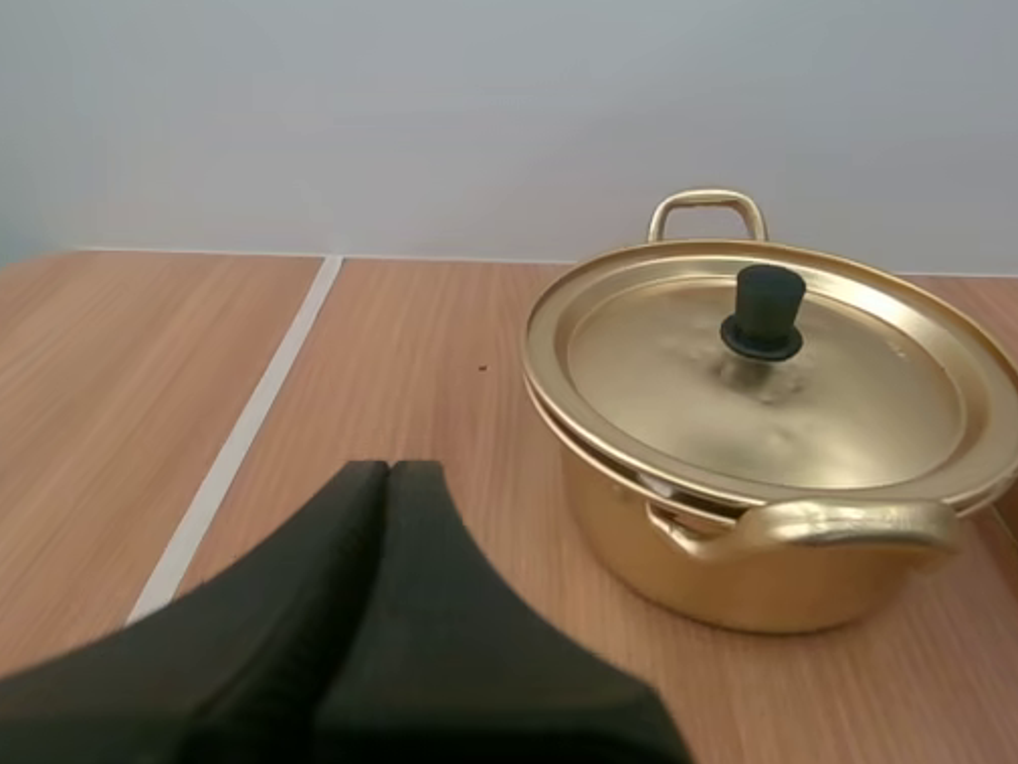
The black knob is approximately 20 millimeters in width.
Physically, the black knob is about 33 millimeters in length.
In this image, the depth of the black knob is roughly 269 millimeters.
